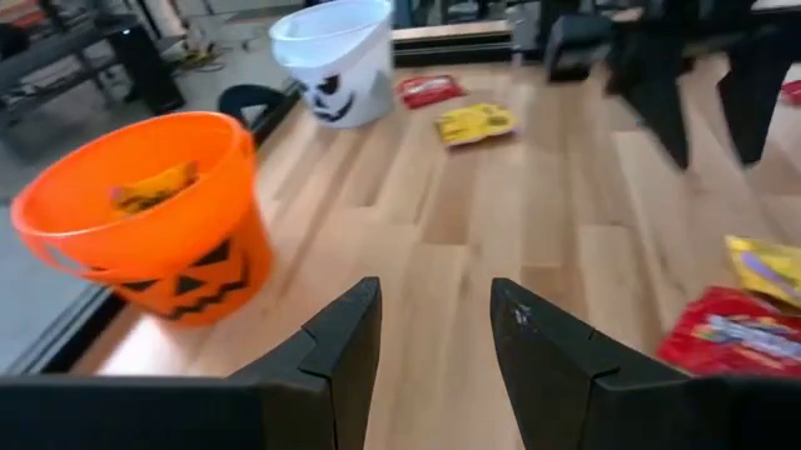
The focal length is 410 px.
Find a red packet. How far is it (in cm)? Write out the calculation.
Position in the image: (423, 91)
Edge pixels: (402, 96), (456, 81)
Apparent size = sqrt((456 - 402)^2 + (96 - 81)^2) = 56 px
Actual size ≈ 7.8 cm
Depth = focal length * actual size / apparent size = 410 * 7.8 / 56 = 57.1 cm
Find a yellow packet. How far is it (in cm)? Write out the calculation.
Position in the image: (468, 124)
Edge pixels: (439, 131), (511, 114)
Apparent size = sqrt((511 - 439)^2 + (131 - 114)^2) = 74 px
Actual size ≈ 8.5 cm
Depth = focal length * actual size / apparent size = 410 * 8.5 / 74 = 47.1 cm
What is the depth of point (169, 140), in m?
0.333
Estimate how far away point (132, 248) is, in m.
0.237
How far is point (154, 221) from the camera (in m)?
0.233
